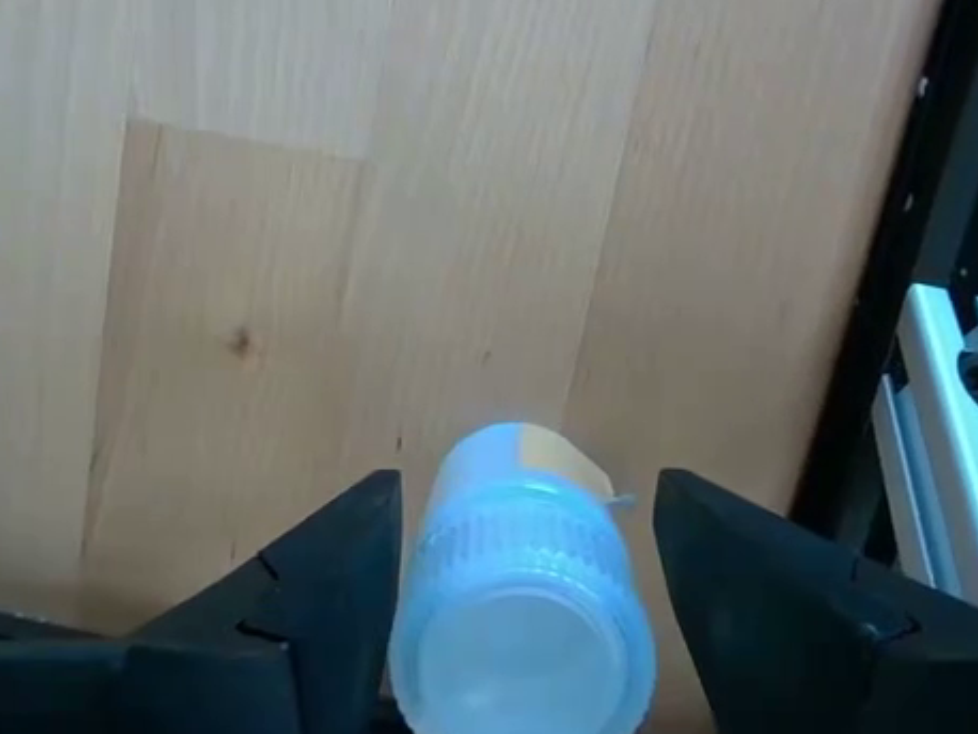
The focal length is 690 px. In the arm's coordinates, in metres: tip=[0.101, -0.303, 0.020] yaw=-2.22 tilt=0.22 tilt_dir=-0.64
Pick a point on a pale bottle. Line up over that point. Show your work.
Pale bottle: at (519, 592)
Going straight down, the gripper lands at: (525, 504)
Offset right in the picture ≈ -0.003 m
Offset up in the picture ≈ -0.001 m
Picture right, in the arm's axes = (cos(yaw), sin(yaw)) = (cos(-2.22), sin(-2.22)) = (-0.605, -0.797)
Picture up, in the arm's axes = (-sin(yaw), cos(yaw)) = (0.797, -0.605)
Move = offset right * picture right + offset up * picture up = -0.003 * (-0.605, -0.797) + (-0.001) * (0.797, -0.605) = (0.001, 0.003) m
Target = tip + move = (0.101, -0.303) + (0.001, 0.003) = (0.102, -0.300) m
Distance to move = sqrt(0.001^2 + 0.003^2) = 0.003 m
Lined up already (within 0.02 m)? 0.003 < 0.02, so yes
